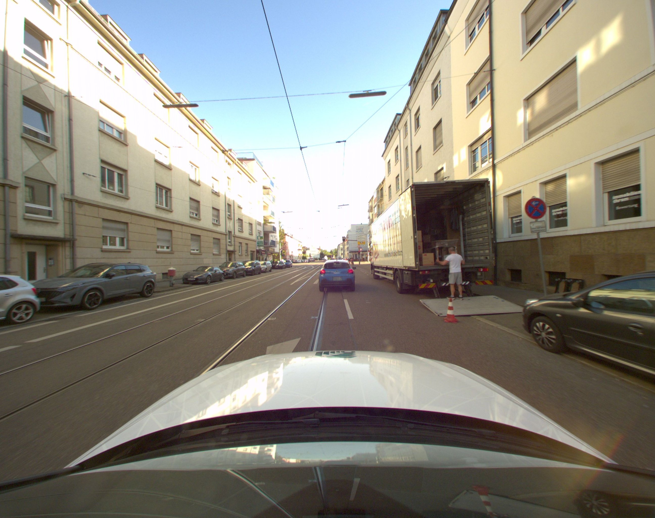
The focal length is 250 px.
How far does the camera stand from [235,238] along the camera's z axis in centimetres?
3194

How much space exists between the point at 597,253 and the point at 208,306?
11864 mm

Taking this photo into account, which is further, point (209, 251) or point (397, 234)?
point (209, 251)

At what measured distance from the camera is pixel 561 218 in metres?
8.14

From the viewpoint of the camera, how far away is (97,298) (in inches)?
357

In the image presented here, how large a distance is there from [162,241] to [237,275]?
6.59 metres

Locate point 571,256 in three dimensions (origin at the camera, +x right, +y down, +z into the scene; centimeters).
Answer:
(736, -3, 752)

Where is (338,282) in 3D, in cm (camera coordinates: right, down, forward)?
(31, 110, 1087)

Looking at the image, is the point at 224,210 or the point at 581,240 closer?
the point at 581,240

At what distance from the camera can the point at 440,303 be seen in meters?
7.68

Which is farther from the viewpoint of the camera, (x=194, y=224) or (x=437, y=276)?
(x=194, y=224)

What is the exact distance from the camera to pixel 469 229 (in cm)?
946

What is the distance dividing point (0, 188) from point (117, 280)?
17.5 ft

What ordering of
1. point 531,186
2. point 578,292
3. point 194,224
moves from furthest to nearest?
point 194,224, point 531,186, point 578,292

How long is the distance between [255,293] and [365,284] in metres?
6.37

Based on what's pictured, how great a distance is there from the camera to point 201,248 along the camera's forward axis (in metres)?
23.6

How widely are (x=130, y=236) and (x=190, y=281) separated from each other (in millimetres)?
4404

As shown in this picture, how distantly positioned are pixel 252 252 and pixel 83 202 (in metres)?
27.0

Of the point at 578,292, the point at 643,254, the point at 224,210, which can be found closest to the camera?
the point at 578,292

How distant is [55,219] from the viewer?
11.3 m

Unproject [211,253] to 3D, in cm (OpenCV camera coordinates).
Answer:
(-1270, -46, 2591)

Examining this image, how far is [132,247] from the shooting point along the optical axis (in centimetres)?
1545

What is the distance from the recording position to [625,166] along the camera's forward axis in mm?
6313
